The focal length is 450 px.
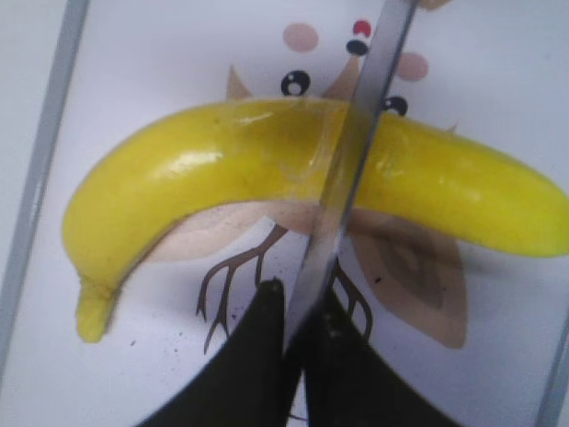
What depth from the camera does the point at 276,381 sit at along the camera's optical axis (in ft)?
0.249

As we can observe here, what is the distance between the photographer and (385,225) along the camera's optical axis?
17.5 centimetres

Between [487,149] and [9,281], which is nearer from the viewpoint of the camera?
[487,149]

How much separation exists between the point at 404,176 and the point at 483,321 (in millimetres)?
75

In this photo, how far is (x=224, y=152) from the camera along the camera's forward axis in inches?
5.55

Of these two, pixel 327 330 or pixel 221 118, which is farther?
pixel 221 118

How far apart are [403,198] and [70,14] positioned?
142 millimetres

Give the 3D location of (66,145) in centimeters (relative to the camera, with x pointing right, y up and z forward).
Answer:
(-8.4, 2.6, 17.6)

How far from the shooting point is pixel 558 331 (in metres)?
0.178

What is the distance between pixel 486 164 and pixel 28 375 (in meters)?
0.187

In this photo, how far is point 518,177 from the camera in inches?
5.62

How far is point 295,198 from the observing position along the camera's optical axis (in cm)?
14.6

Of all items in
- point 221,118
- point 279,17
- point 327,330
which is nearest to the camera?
point 327,330

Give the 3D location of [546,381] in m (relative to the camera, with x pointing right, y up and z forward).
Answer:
(0.103, -0.066, 0.179)

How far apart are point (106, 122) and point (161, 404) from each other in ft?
0.367

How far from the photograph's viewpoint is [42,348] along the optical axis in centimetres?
18.0

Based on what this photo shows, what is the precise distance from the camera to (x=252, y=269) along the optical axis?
177mm

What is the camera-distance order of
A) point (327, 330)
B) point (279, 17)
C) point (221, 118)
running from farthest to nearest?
point (279, 17), point (221, 118), point (327, 330)

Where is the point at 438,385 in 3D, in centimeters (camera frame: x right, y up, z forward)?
(6.0, -6.7, 18.0)

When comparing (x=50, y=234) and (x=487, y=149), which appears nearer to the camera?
(x=487, y=149)

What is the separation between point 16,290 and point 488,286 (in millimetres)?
183

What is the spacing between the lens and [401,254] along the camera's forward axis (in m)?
0.176

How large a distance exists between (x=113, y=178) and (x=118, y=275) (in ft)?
0.122
